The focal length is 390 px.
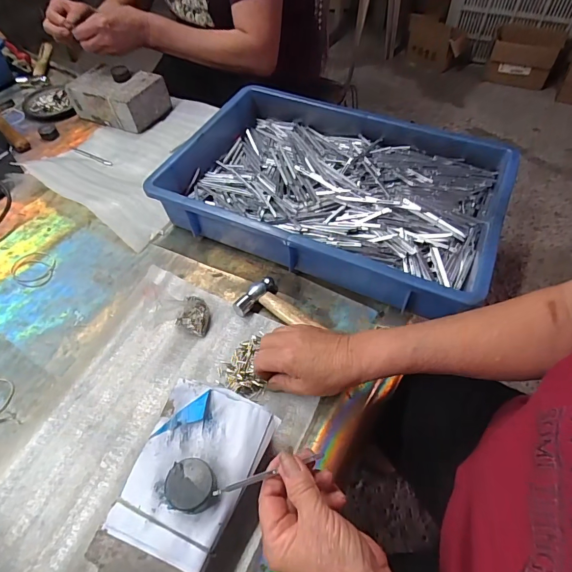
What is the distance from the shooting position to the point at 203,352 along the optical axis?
0.443 meters

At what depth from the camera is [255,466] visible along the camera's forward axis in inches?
13.37

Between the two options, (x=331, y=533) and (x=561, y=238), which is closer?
(x=331, y=533)

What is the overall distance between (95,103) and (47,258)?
0.311 metres

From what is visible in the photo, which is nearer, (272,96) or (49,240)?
(49,240)

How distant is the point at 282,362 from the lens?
0.376 m

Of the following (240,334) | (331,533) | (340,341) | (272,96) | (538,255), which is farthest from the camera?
(538,255)

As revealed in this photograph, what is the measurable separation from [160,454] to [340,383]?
0.173 meters

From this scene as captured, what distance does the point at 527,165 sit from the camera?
52.67 inches

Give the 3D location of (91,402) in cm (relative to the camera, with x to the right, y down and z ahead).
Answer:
(-20.3, 12.1, 40.7)

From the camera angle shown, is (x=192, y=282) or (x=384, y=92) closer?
(x=192, y=282)

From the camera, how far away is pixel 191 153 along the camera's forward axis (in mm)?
558

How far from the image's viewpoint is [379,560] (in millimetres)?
272

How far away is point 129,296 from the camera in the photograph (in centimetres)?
49.2

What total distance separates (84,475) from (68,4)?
2.479ft

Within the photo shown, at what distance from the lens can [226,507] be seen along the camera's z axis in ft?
1.044

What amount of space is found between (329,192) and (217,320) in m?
0.232

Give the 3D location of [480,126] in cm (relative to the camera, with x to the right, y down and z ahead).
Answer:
(71.5, -58.5, 143.3)

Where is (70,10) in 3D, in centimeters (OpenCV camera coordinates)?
(-37.6, -48.0, 67.9)

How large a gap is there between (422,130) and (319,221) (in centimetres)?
21.3

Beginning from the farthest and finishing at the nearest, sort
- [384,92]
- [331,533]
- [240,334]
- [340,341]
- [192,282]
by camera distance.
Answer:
[384,92], [192,282], [240,334], [340,341], [331,533]

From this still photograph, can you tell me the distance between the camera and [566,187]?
49.30 inches

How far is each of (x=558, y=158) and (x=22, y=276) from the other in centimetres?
159.6
